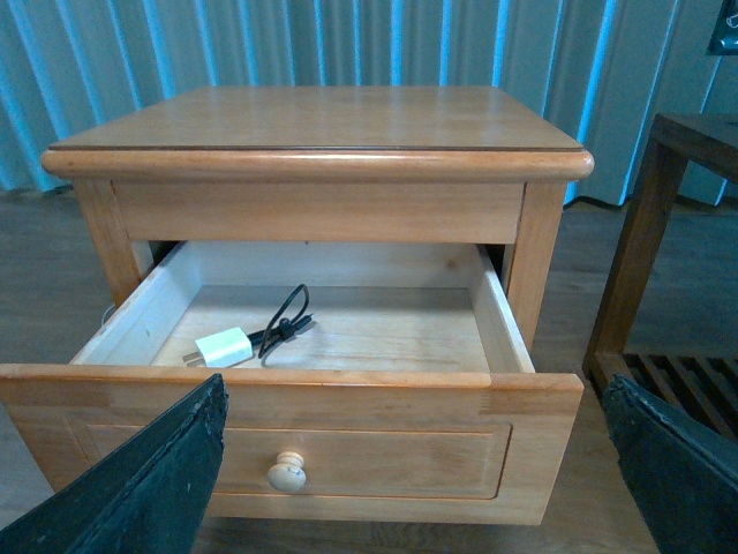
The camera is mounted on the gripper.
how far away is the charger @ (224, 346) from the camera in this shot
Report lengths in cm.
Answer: 44.3 centimeters
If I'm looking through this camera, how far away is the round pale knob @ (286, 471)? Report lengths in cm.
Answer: 29.8 centimeters
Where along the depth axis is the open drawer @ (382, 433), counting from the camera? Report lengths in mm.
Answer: 300 millimeters
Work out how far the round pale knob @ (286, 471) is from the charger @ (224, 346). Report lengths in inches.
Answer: 7.1 inches
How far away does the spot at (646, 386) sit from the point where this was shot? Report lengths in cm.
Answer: 76.8 centimeters
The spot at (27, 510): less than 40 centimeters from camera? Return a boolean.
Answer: False
